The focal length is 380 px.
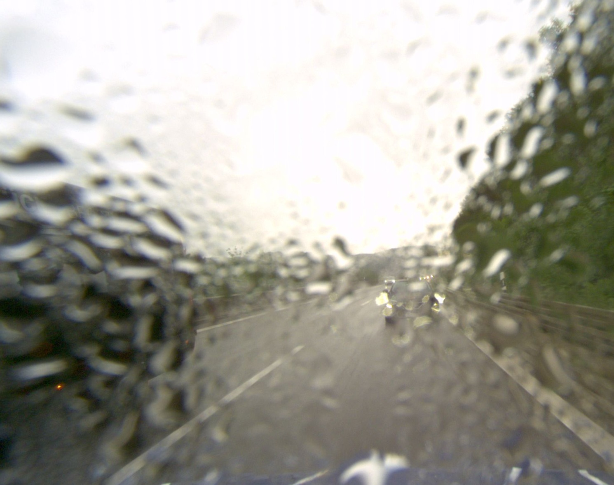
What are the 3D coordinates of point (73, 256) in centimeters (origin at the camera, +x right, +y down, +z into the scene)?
(-219, 17, 434)

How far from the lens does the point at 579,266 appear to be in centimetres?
906

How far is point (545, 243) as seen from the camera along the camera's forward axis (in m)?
12.9

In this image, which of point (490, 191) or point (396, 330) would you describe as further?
point (490, 191)

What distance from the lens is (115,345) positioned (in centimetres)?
446

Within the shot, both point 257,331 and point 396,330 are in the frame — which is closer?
point 396,330

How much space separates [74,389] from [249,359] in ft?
14.5

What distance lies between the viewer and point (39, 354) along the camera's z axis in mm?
3715

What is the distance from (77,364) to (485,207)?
169 feet

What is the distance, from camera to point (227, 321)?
51.5ft

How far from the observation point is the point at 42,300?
3.91 metres

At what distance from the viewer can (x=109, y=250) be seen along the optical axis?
4.86m

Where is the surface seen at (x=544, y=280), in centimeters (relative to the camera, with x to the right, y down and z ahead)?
(641, 96, 888)

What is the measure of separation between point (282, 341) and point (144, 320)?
5638 mm

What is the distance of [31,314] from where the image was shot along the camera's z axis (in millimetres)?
3788

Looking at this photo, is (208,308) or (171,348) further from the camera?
(208,308)

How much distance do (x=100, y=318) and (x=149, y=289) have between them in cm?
83

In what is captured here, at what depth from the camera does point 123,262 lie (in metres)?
5.00

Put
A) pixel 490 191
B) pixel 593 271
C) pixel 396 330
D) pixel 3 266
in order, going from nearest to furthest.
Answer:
pixel 3 266 → pixel 593 271 → pixel 396 330 → pixel 490 191

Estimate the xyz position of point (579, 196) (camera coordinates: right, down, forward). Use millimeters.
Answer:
(10294, -1853, 12475)

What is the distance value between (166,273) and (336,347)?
4.45 metres

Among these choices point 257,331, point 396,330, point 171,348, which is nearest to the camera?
point 171,348

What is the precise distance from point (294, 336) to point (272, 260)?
30.9 m
